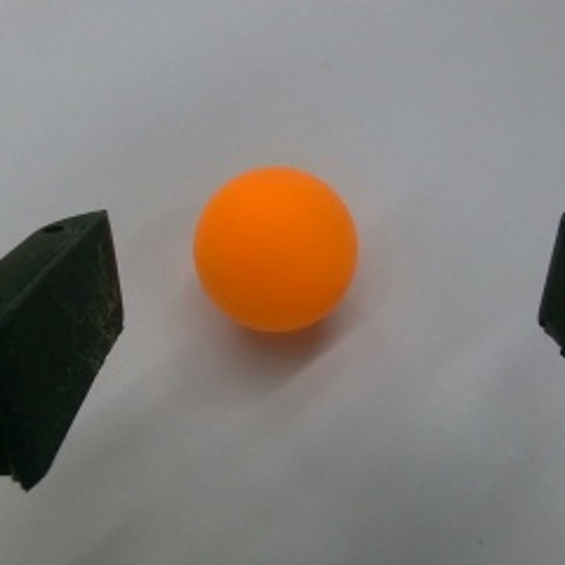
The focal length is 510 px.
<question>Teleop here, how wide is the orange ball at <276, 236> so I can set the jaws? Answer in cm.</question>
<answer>3.7 centimeters.</answer>
